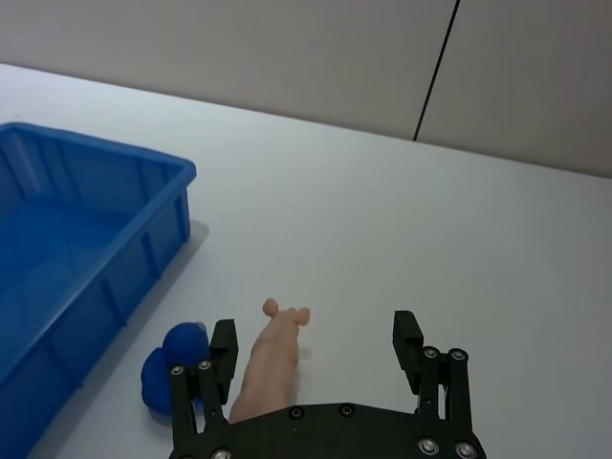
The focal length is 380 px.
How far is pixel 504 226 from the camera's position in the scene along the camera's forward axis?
40.8 centimetres

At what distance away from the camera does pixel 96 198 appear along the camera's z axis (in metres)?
0.349

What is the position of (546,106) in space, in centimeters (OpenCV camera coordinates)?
(31.1, -15.9, 48.0)

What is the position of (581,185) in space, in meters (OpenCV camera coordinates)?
(0.367, -0.060, 0.494)

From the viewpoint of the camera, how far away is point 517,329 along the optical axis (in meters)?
0.302

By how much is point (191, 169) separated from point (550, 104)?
0.456 metres

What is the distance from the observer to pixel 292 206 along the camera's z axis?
0.397 m

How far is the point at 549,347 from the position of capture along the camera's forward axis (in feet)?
0.954

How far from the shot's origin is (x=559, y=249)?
387 millimetres

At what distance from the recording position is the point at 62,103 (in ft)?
1.672

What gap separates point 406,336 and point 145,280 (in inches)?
8.04

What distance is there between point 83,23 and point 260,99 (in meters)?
0.271

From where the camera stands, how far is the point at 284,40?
0.494 metres

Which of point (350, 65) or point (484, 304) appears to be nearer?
point (484, 304)

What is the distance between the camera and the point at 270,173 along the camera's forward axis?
0.438 meters

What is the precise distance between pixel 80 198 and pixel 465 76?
46.5 centimetres

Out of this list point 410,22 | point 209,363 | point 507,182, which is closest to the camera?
point 209,363

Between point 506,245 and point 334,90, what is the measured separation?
0.301m

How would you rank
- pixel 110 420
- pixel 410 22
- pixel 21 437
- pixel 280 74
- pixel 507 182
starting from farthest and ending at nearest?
pixel 280 74, pixel 507 182, pixel 410 22, pixel 110 420, pixel 21 437

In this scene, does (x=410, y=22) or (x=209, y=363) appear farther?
(x=410, y=22)

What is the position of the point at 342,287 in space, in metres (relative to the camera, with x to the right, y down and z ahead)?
(0.032, 0.049, 0.319)

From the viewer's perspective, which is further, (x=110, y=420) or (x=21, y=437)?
(x=110, y=420)

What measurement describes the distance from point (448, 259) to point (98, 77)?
57.2 cm
